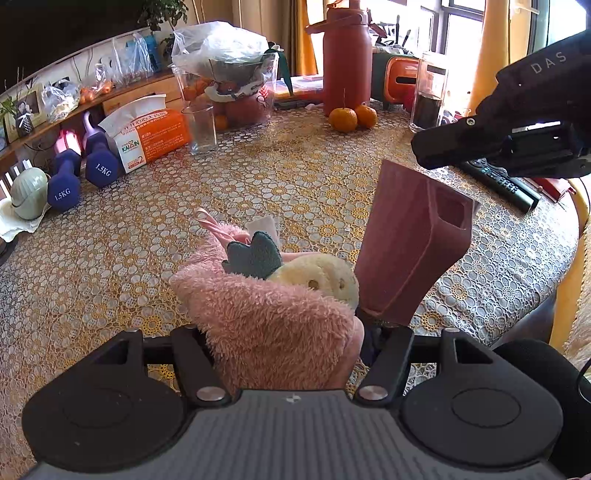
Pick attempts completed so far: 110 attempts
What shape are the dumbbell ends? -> The dumbbell ends look hexagonal, with flat sides.
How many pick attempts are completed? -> So far, 110 pick attempts have been completed.
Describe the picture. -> A gripper holds a fluffy pink item over a table with a patterned lacy cloth, with dumbbells, tissues, fruit and a red flask further back.
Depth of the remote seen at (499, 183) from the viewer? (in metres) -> 0.339 meters.
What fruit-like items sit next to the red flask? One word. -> Mandarins
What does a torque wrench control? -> How tightly a bolt is turned
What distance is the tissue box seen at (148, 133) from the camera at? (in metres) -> 0.385 meters.
